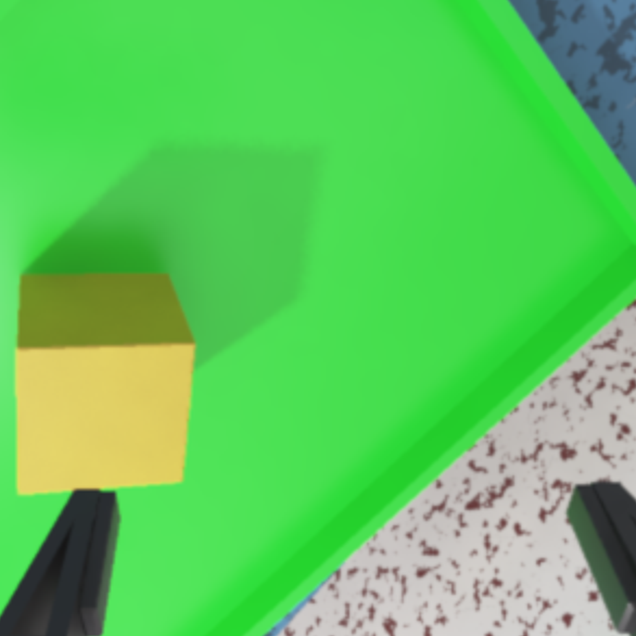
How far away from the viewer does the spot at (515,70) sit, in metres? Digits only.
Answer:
0.223
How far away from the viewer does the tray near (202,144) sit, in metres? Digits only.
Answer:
0.206
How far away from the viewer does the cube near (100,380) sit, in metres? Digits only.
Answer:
0.181
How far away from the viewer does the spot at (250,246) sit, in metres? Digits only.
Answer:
0.226
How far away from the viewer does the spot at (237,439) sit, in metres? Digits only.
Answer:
0.258
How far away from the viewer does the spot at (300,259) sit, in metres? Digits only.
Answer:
0.234
